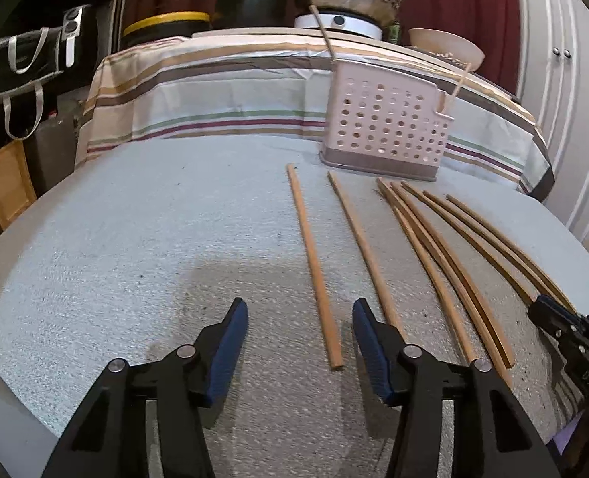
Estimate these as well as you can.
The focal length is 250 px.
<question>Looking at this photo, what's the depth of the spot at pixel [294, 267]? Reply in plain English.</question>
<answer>From the viewpoint of this photo, the spot at pixel [294, 267] is 156 millimeters away.</answer>
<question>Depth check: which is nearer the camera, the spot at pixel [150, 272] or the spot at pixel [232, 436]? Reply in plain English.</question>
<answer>Out of the spot at pixel [150, 272] and the spot at pixel [232, 436], closest to the camera is the spot at pixel [232, 436].</answer>
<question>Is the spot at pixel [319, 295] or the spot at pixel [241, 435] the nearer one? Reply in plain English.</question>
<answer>Out of the spot at pixel [319, 295] and the spot at pixel [241, 435], closest to the camera is the spot at pixel [241, 435].</answer>
